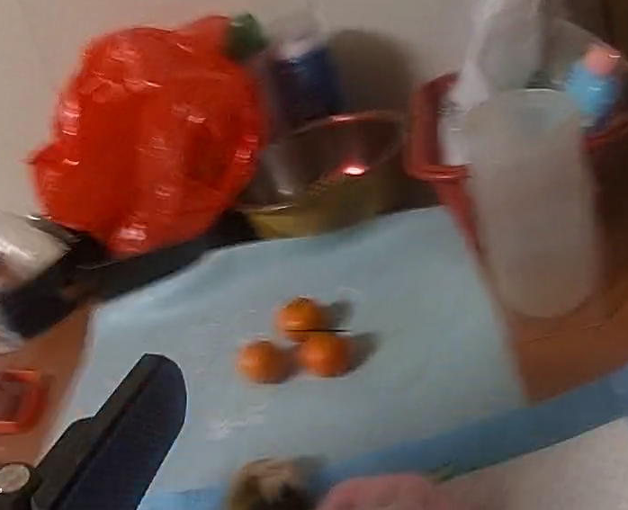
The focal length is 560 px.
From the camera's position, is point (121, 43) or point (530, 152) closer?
point (530, 152)

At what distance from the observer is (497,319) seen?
14.92 inches

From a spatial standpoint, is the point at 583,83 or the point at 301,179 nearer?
the point at 583,83

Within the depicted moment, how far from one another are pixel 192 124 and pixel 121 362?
233 millimetres

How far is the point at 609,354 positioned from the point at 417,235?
22.6 cm

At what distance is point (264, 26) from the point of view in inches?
26.81

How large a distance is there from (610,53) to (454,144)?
0.140m

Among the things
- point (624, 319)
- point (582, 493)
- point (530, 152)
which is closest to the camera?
point (582, 493)

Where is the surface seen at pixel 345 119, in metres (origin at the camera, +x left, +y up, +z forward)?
(-0.035, 0.154, 0.618)

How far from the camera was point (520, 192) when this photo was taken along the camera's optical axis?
0.307 meters

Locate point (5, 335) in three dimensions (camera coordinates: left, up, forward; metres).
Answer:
(0.381, -0.106, 0.602)

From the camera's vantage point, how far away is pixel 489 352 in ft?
1.171

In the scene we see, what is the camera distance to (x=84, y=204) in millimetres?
562

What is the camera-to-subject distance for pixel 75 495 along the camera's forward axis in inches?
2.97

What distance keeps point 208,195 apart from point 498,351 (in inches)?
11.52

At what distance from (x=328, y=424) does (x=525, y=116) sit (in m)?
0.234

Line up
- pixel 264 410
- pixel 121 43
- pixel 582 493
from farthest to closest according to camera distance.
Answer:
pixel 121 43, pixel 264 410, pixel 582 493

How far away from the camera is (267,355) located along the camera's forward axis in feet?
1.335

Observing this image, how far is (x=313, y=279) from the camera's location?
503 millimetres

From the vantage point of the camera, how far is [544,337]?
0.345 metres

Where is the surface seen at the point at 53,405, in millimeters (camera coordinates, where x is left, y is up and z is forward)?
(260, -150, 491)

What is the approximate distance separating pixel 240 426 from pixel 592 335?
0.252m
